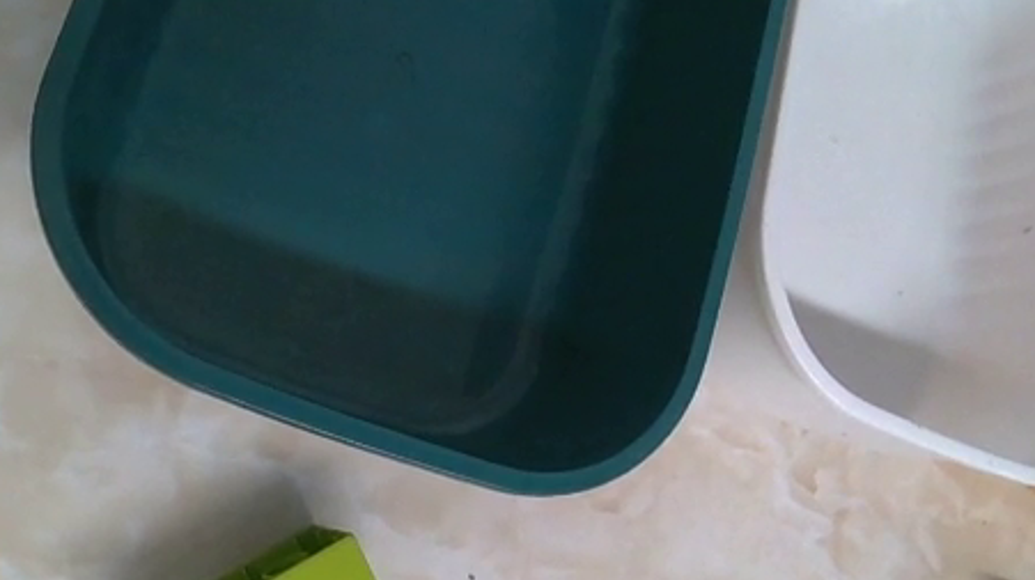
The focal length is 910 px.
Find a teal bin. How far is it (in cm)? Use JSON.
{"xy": [402, 102], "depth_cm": 27.2}
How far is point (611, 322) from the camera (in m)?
0.259
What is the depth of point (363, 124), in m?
0.266
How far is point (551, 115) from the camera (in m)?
0.291
